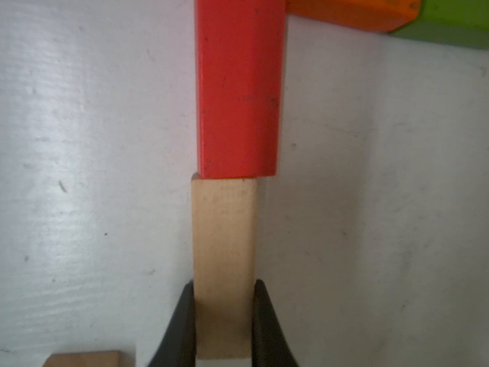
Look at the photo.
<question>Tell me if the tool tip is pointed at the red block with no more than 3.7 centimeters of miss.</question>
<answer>nope</answer>
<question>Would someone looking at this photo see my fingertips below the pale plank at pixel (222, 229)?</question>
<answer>yep</answer>
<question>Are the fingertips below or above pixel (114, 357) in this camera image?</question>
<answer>above</answer>
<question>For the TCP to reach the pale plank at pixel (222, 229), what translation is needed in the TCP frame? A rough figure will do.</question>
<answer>0 centimeters to the right, 4 centimeters up, 0 centimeters back</answer>
